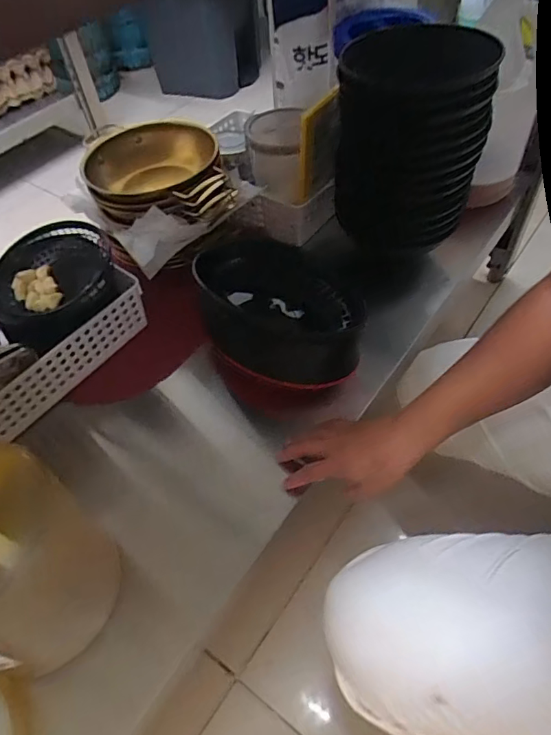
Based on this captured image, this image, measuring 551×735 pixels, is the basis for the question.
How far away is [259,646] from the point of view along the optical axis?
0.683 metres

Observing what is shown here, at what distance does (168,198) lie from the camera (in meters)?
0.655

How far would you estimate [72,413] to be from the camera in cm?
68.2

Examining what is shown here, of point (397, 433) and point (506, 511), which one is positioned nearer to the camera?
point (397, 433)

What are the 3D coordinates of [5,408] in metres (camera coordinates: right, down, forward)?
(-0.316, 0.048, 0.594)

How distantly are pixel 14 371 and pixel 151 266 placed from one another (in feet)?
0.713

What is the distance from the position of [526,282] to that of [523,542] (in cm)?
74.5

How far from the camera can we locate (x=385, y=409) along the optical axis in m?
0.696

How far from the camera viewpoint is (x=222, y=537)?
87.0 cm

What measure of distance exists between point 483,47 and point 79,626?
2.519ft

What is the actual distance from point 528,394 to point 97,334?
509 millimetres

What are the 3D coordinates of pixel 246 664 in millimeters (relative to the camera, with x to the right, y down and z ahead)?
(-39, 393, 670)

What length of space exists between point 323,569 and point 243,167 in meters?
0.646

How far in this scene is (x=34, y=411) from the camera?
63.3 centimetres

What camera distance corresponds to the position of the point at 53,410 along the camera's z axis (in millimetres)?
657

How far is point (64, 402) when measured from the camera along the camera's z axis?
665 millimetres

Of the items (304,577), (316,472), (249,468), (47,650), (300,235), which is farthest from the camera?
(249,468)

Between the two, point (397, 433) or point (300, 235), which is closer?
point (397, 433)

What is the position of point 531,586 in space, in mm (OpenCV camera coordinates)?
(210, 180, 415)

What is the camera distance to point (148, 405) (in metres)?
0.786

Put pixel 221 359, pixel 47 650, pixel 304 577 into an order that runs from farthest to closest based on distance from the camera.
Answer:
pixel 304 577 → pixel 221 359 → pixel 47 650

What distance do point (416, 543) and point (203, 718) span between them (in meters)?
0.404

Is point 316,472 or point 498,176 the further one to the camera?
point 498,176
